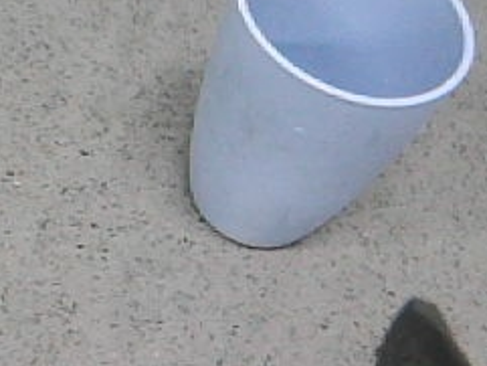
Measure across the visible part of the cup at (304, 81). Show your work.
Physical size ~ 7.2 cm
Edge pixels: (227, 14), (394, 158)
Size in pixels = sqrt((394 - 227)**2 + (158 - 14)**2) = 221 px
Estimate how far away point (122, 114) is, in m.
0.409
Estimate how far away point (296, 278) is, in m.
0.380
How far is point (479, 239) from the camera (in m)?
0.407
